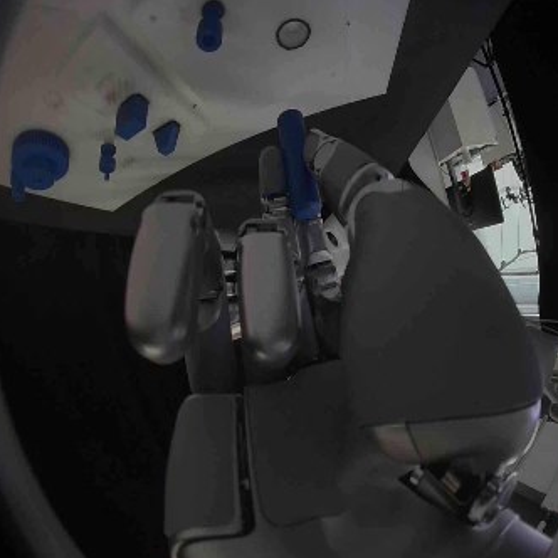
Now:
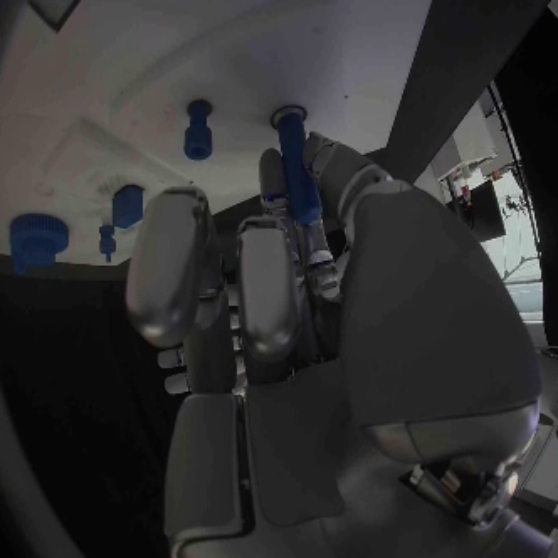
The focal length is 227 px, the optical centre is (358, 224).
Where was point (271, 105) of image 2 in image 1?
[279, 15]
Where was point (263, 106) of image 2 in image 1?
[271, 15]
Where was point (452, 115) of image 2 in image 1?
[452, 68]
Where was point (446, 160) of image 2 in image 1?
[446, 143]
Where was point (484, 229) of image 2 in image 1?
[483, 216]
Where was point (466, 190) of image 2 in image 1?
[466, 175]
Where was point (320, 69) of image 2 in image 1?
out of view
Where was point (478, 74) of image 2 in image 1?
[473, 28]
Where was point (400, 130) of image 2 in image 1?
[400, 75]
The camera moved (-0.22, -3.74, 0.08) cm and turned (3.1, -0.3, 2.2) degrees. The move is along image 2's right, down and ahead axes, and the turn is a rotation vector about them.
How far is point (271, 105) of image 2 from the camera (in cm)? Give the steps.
In image 1: (279, 15)
Lens distortion: too large to triangulate
Depth ≈ 11.1 cm
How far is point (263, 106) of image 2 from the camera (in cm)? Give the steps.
In image 1: (271, 15)
Lens distortion: too large to triangulate
Depth ≈ 11.0 cm
